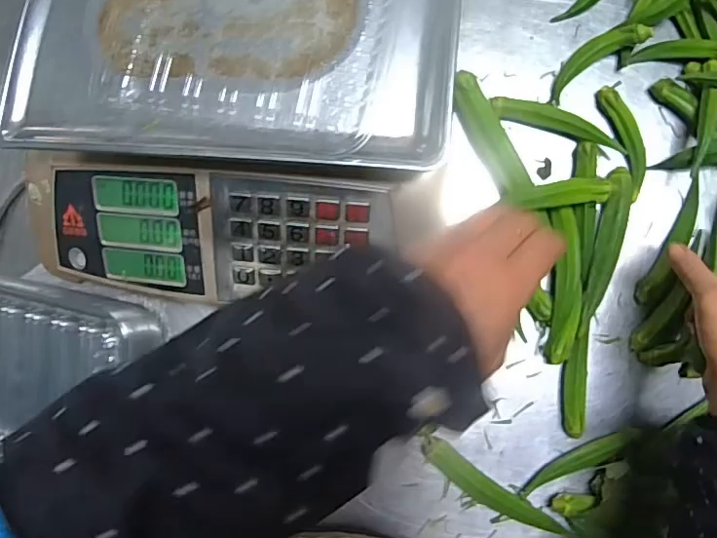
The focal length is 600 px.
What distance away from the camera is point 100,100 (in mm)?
387

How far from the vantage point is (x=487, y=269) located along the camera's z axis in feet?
0.929

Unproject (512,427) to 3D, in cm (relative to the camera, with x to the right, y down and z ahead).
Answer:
(12.4, 13.3, 47.4)

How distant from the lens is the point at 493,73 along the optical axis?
484 millimetres

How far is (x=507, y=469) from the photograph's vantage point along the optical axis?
18.70 inches

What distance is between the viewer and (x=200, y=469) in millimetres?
230

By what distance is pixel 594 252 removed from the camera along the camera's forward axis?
46.1 cm

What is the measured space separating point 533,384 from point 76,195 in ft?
1.304

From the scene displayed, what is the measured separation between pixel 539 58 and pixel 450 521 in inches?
16.15

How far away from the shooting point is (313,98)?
0.379 meters

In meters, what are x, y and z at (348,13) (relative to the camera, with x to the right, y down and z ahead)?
(-0.010, -0.171, 0.379)

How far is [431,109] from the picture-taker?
0.363 metres

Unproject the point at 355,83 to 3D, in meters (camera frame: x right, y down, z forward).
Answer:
(-0.003, -0.120, 0.378)

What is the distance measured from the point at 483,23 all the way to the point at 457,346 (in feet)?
1.120

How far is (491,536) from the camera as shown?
473mm
